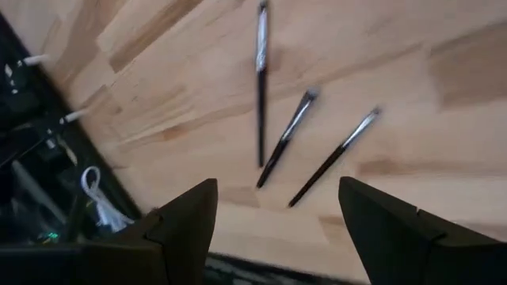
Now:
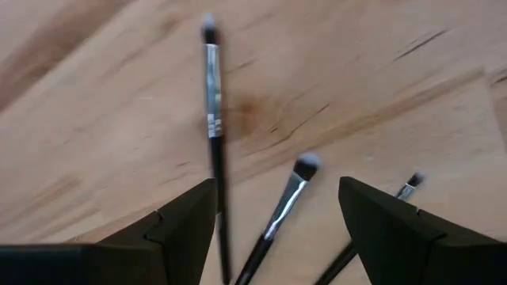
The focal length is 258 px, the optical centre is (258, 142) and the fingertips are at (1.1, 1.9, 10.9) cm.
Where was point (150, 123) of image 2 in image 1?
[226, 58]
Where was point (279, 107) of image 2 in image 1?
[298, 56]
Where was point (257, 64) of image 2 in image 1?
[287, 28]
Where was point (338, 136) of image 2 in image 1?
[331, 78]
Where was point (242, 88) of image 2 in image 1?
[278, 42]
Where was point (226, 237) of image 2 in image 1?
[263, 132]
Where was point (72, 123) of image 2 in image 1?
[185, 53]
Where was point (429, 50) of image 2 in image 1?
[388, 29]
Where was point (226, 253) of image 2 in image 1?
[261, 144]
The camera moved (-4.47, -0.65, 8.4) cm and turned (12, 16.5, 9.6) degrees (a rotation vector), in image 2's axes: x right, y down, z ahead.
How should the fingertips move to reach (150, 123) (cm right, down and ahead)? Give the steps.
Match in image 1: (226, 58)
Lens distortion: small
Without the rotation = (226, 58) rotated by (-12, -16.5, -9.6) degrees = (139, 123)
Shift in x = 139 - 150 = -11 px
Pixels from centre = 139 - 258 = -119 px
Depth = (focal length * move right - pixels from centre * move ahead) / shift = (258 * (-4.47) - (-119) * 8.4) / (-11) = (-1153.26 - (-999.6)) / (-11) = -153.66 / (-11) = 14.0 cm
Right of the camera = (x - centre x) * depth / focal length = (150 - 258) * 14.0 / 258 = -5.9 cm
Down from the camera = (y - centre y) * depth / focal length = (123 - 142) * 14.0 / 258 = -1.0 cm
From the fingertips = (right, down, depth) - fingertips = (-5.9, -1.0, 14.0) - (1.1, 1.9, 10.9) = (-7.0, -2.9, 3.1) cm
Between the fingers? no
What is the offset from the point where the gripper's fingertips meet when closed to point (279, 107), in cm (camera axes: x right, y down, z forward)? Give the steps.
Match in image 1: (298, 56)
Lens distortion: small
Without the rotation = (298, 56) rotated by (-12, -16.5, -9.6) degrees = (213, 114)
Shift in x = 213 - 279 = -66 px
Pixels from centre = 213 - 258 = -45 px
Depth = (focal length * move right - pixels from centre * move ahead) / shift = (258 * (-4.47) - (-45) * 8.4) / (-66) = (-1153.26 - (-378)) / (-66) = -775.26 / (-66) = 11.7 cm
Right of the camera = (x - centre x) * depth / focal length = (279 - 258) * 11.7 / 258 = 1.0 cm
Down from the camera = (y - centre y) * depth / focal length = (107 - 142) * 11.7 / 258 = -1.6 cm
From the fingertips = (right, down, depth) - fingertips = (1.0, -1.6, 11.7) - (1.1, 1.9, 10.9) = (-0.1, -3.5, 0.8) cm
Between the fingers? no
